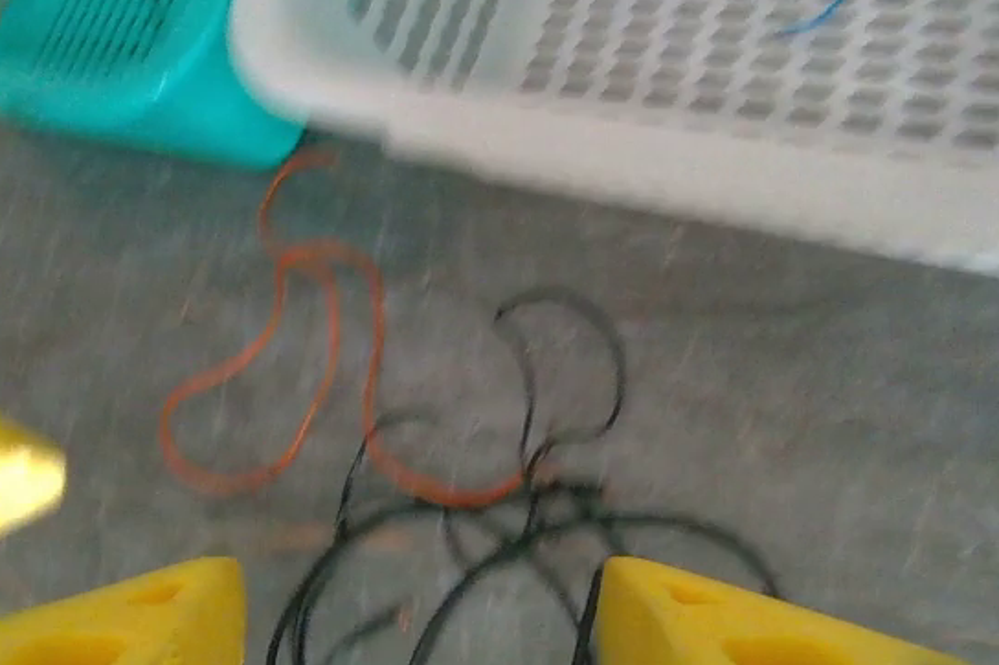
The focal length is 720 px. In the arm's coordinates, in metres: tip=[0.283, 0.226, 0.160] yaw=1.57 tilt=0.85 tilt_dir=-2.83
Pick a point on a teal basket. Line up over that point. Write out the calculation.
Teal basket: pixel (52, 6)
Going straight down, the gripper lands at: (576, 582)
Gap right in the image ≈ -0.255 m
Gap up in the image ≈ 0.289 m
Image right, in the arm's axes = (cos(yaw), sin(yaw)) = (cos(1.57), sin(1.57)) = (0.001, 1.000)
Image up, in the arm's axes = (-sin(yaw), cos(yaw)) = (-1.000, 0.001)
Move = gap right · image right + gap up · image up = -0.255 · (0.001, 1.000) + 0.289 · (-1.000, 0.001) = (-0.289, -0.255) m
Target = tip + move = (0.283, 0.226) + (-0.289, -0.255) = (-0.006, -0.029) m
Length of the move = √((-0.289)² + (-0.255)²) = 0.385 m
Lined up already (within 0.02 m)? 0.385 ≥ 0.02, so no
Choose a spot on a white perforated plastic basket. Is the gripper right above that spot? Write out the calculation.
White perforated plastic basket: pixel (480, 28)
Going straight down, the gripper lands at: (576, 582)
Gap right in the image ≈ -0.018 m
Gap up in the image ≈ 0.195 m
Image right, in the arm's axes = (cos(yaw), sin(yaw)) = (cos(1.57), sin(1.57)) = (0.001, 1.000)
Image up, in the arm's axes = (-sin(yaw), cos(yaw)) = (-1.000, 0.001)
Move = gap right · image right + gap up · image up = -0.018 · (0.001, 1.000) + 0.195 · (-1.000, 0.001) = (-0.195, -0.018) m
Target = tip + move = (0.283, 0.226) + (-0.195, -0.018) = (0.088, 0.208) m
Length of the move = √((-0.195)² + (-0.018)²) = 0.196 m
Lined up (within 0.02 m)? 0.196 ≥ 0.02, so no
